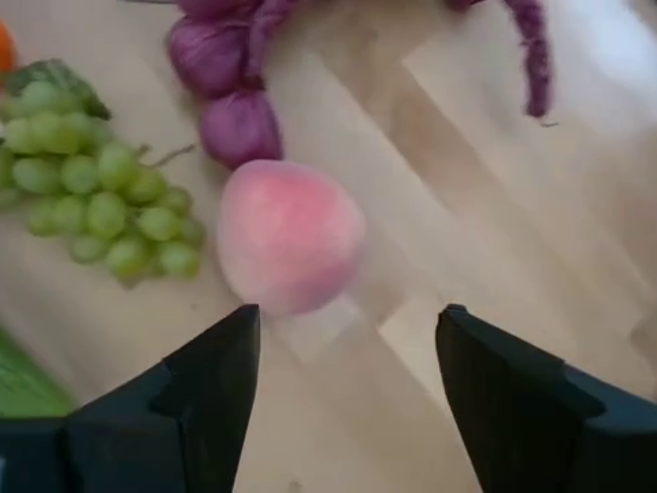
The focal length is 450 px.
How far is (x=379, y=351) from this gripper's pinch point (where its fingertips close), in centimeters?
17.7

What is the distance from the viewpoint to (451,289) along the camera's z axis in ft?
0.975

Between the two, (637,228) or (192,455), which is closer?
(192,455)

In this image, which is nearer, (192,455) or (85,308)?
(192,455)

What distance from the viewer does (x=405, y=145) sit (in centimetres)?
30.4

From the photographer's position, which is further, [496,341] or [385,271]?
[385,271]

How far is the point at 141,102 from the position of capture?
0.260 meters

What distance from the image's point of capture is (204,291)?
0.254 m

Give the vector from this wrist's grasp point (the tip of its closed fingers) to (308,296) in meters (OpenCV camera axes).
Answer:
(-0.017, 0.005, 0.104)

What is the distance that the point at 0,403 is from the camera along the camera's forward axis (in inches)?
7.22

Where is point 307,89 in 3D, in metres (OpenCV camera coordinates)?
(-0.014, -0.103, 0.290)

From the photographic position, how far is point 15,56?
244 mm

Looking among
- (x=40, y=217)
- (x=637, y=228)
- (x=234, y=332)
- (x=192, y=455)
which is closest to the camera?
(x=192, y=455)

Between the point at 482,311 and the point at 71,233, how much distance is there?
250 mm

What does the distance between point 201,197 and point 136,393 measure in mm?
212

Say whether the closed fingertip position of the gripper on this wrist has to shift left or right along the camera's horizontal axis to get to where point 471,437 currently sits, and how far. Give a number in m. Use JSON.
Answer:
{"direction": "right", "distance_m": 0.021}

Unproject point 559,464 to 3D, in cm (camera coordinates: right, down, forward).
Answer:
(3.3, 3.1, 6.4)

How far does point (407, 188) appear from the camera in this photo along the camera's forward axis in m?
0.299

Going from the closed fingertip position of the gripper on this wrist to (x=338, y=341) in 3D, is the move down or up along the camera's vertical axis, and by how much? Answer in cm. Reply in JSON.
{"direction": "down", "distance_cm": 4.0}

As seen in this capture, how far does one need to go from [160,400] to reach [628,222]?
0.385 m

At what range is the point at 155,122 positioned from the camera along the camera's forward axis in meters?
0.261

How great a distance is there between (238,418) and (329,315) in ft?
0.623

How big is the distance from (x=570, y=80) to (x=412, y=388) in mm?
268

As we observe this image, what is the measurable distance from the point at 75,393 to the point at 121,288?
5.9cm

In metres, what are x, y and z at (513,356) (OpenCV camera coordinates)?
(0.032, 0.019, 0.078)

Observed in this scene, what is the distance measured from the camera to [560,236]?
0.327m

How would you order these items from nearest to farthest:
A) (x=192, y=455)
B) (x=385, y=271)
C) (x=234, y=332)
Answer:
(x=192, y=455)
(x=234, y=332)
(x=385, y=271)
